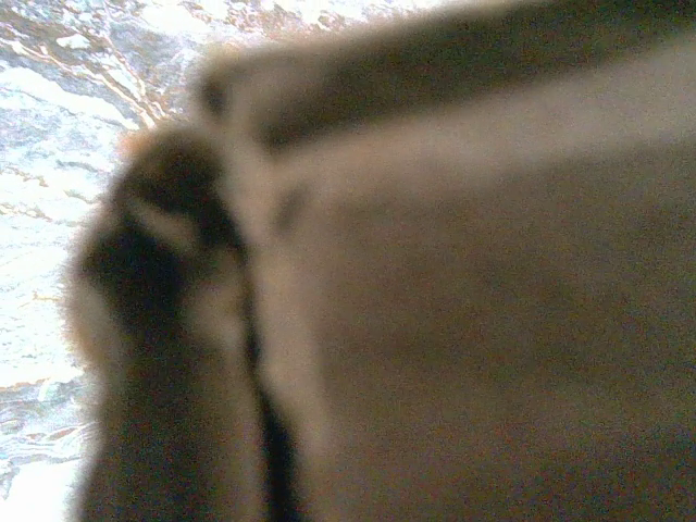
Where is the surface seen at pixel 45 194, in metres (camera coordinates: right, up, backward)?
(-0.184, 0.040, -0.252)

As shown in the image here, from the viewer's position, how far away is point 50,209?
25.3 cm

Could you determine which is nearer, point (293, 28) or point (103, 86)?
point (103, 86)

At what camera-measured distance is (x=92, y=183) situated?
0.26 meters

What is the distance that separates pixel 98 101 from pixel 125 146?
0.098ft

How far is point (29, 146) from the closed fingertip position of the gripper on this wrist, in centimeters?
26.6

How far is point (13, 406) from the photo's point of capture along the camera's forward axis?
0.25 meters

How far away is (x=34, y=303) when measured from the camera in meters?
0.25

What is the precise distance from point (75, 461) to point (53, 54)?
24.9cm

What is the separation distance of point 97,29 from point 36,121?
0.224ft

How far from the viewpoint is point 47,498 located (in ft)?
0.85

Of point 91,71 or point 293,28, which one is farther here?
point 293,28

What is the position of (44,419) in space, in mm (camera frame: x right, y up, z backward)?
(-188, -96, -256)

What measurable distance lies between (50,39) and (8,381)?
7.98 inches

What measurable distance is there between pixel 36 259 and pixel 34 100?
0.306 ft

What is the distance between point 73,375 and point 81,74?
0.19 metres

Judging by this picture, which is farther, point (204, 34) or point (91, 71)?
point (204, 34)

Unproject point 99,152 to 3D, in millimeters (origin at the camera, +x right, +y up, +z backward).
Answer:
(-159, 68, -265)

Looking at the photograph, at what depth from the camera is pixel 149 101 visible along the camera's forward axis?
0.910 ft

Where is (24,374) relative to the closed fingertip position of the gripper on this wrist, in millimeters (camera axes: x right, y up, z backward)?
(-197, -32, -158)

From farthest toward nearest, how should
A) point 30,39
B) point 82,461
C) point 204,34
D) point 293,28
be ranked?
point 293,28 > point 204,34 > point 82,461 > point 30,39

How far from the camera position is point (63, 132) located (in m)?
0.26

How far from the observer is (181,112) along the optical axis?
287 millimetres

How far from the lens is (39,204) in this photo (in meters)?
0.25

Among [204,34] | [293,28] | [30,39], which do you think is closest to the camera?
[30,39]

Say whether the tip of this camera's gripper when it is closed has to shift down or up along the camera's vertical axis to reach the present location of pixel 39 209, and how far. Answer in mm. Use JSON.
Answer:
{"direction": "up", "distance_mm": 66}
